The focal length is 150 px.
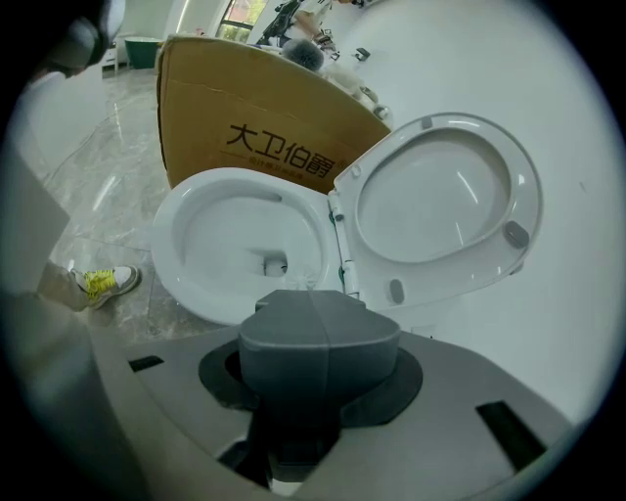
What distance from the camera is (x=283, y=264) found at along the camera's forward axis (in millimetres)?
576

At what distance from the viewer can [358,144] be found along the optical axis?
400mm

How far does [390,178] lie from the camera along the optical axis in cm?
28.4

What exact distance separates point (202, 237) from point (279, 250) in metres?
0.245

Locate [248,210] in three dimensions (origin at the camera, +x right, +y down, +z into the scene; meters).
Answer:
(-0.184, -0.106, 0.400)

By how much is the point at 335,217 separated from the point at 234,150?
1.221 feet

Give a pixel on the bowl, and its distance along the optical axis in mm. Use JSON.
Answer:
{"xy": [197, 265], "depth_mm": 261}

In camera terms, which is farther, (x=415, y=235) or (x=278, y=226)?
(x=278, y=226)

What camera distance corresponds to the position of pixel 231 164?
415 millimetres

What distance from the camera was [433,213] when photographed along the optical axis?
206 mm

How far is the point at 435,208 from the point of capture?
204 mm

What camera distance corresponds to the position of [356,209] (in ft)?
1.079

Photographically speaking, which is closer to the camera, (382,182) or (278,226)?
(382,182)

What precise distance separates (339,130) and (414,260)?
1.317 feet

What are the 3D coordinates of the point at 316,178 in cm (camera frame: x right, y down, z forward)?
(1.4, -25.4, 51.3)

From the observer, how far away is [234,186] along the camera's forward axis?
1.069 ft

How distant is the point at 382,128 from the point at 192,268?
0.609m

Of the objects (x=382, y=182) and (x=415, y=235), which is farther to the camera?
(x=382, y=182)
